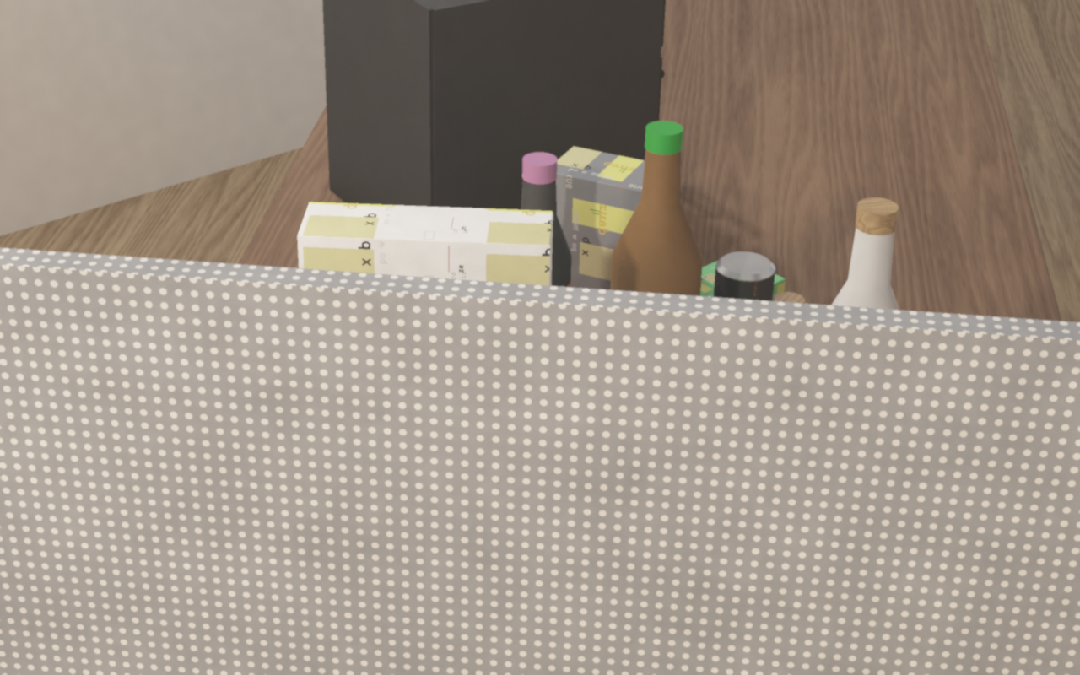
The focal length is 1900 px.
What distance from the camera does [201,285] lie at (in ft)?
3.335

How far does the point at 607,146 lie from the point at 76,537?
1006 mm

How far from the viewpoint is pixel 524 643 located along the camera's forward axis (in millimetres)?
1109

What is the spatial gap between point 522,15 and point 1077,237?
2328 millimetres

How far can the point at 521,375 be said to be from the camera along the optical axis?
40.21 inches

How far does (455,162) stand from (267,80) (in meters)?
2.285

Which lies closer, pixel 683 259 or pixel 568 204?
pixel 683 259

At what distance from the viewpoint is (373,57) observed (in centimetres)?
194.9

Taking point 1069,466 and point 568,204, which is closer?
point 1069,466

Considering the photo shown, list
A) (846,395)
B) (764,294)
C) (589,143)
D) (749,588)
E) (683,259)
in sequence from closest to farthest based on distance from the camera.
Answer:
(846,395)
(749,588)
(683,259)
(764,294)
(589,143)

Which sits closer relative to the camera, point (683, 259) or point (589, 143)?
point (683, 259)

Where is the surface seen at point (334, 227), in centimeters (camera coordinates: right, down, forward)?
(-15.1, -8.1, 139.8)

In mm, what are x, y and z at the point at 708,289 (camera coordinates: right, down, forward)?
(157, -44, 1772)

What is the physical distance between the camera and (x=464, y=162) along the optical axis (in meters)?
1.911

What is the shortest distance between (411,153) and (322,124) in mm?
396

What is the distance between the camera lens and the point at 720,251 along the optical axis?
2.013 metres

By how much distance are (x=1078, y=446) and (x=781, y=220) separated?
109.5 centimetres

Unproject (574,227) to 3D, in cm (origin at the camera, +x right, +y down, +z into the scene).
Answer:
(3.2, -10.3, 178.0)

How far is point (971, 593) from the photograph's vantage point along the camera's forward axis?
1057 millimetres

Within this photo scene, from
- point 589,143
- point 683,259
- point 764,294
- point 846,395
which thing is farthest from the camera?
point 589,143

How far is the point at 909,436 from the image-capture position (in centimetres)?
101.3

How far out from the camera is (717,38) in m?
2.582

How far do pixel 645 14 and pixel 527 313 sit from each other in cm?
100.8
